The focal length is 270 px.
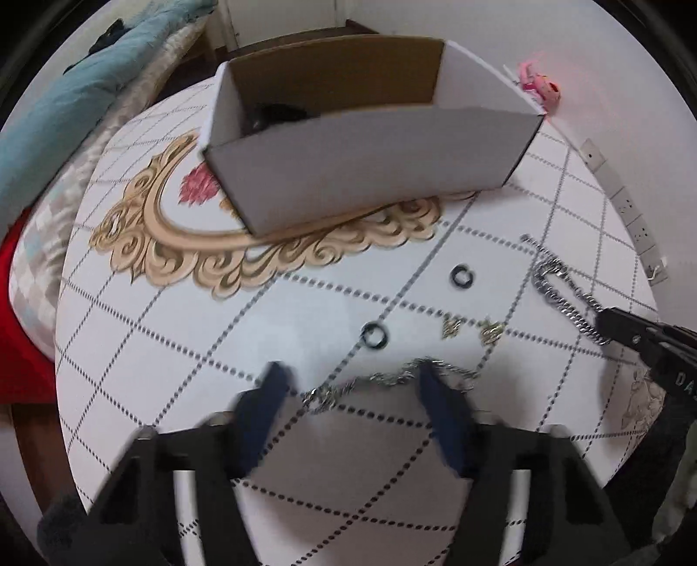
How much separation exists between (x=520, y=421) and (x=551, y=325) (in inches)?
2.40

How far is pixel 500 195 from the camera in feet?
0.52

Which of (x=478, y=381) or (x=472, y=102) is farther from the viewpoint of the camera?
(x=472, y=102)

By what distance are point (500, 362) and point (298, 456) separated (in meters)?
0.11

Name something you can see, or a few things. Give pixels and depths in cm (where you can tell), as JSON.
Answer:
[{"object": "thin silver chain", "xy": [392, 379]}, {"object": "open cardboard box", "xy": [357, 173], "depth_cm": 12.1}]

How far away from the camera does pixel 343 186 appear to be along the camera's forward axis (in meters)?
0.13

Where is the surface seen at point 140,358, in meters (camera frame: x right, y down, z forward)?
(-0.131, 0.039, 0.124)

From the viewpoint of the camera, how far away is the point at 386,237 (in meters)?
0.15

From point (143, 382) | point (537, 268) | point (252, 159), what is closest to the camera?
point (252, 159)

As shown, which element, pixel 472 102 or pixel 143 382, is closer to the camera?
pixel 143 382

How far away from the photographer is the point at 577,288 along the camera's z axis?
0.14 meters

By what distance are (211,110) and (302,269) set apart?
0.10m

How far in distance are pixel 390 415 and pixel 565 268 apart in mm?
152

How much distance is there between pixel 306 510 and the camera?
10.1cm

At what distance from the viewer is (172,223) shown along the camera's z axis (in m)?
0.15

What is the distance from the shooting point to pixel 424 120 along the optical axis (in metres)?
0.10

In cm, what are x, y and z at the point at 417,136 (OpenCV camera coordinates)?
(3.1, -7.4, 10.5)

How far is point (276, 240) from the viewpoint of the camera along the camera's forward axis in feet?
0.48
